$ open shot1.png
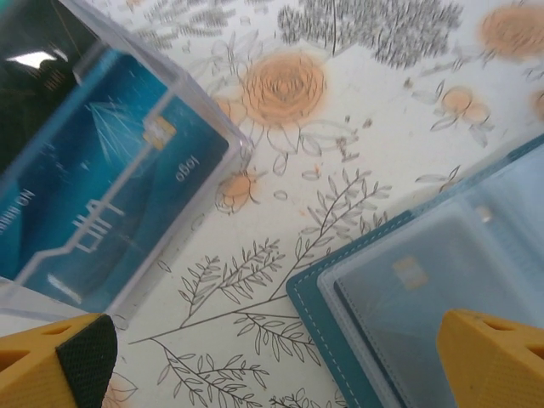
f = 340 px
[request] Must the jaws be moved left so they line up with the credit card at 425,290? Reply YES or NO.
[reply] NO
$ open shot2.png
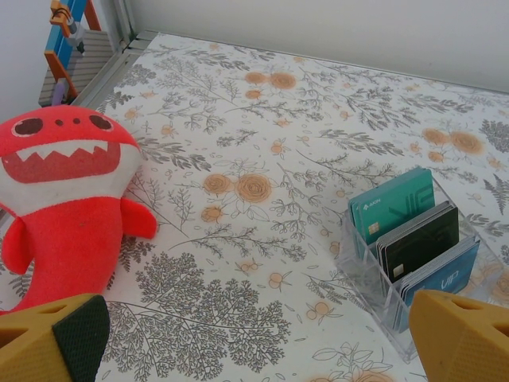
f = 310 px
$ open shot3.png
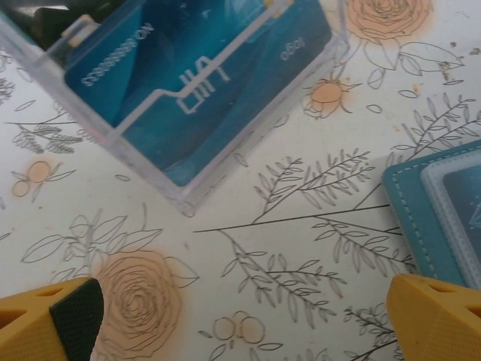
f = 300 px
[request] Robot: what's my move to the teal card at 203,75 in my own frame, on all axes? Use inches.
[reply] Move 0.6 inches to the left, 2.4 inches up and 1.5 inches forward.
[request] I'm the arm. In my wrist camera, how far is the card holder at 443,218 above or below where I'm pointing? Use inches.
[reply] The card holder at 443,218 is 0.6 inches up.
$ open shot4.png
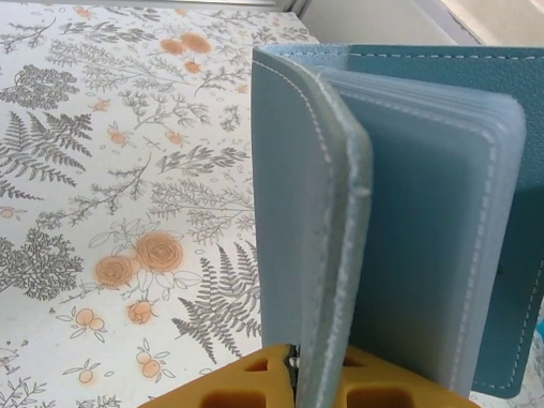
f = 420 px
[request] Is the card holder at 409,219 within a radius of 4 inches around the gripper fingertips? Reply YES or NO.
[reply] YES
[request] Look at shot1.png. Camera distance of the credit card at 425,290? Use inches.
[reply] It's 4.7 inches away.
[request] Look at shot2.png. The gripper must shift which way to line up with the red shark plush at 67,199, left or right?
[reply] Looks like left.
